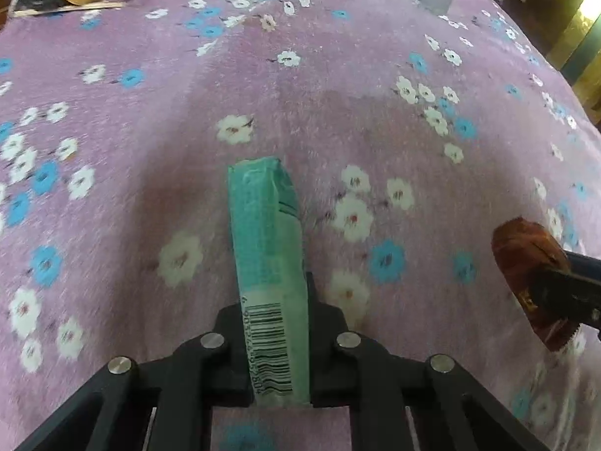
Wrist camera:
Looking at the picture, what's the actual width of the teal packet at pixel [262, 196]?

approximately 0.018m

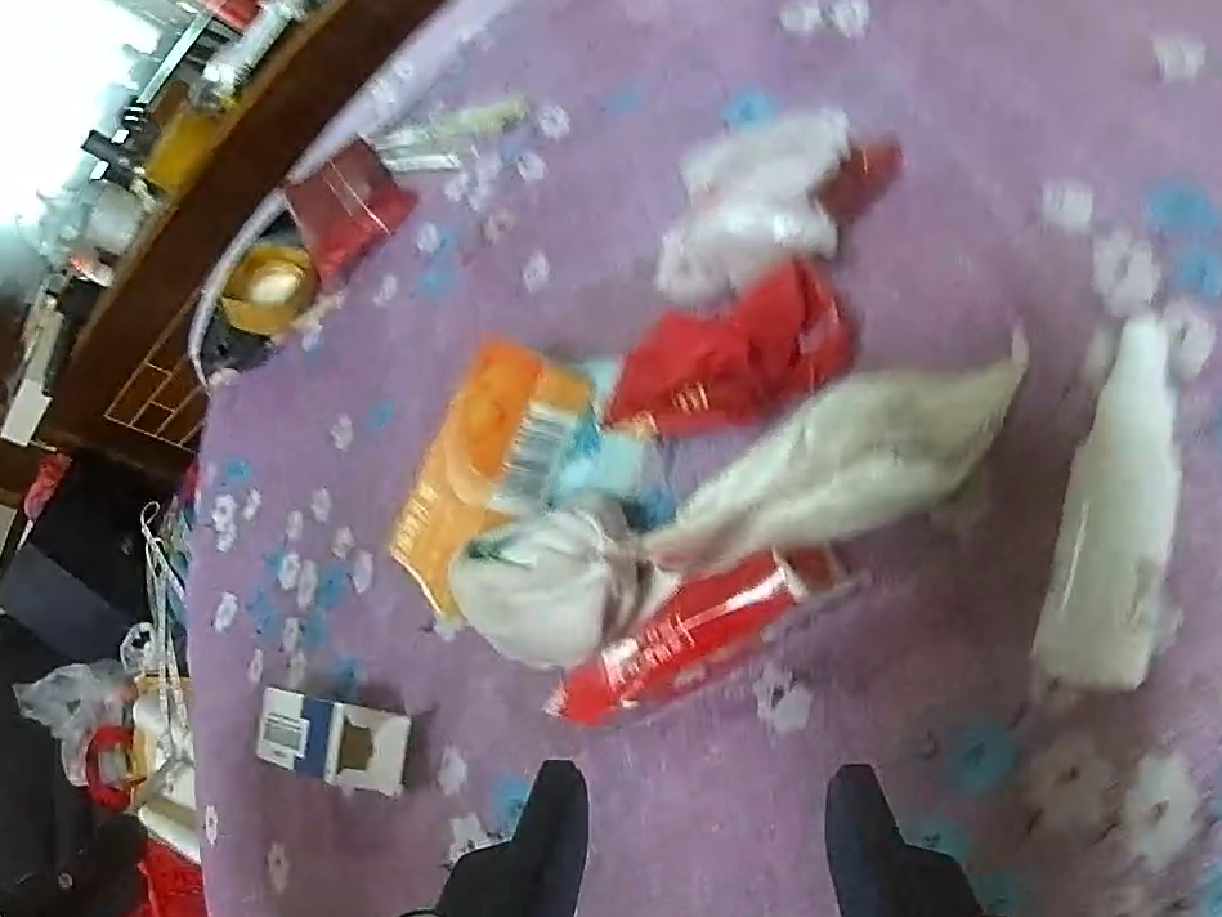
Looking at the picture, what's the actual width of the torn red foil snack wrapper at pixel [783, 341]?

approximately 0.037m

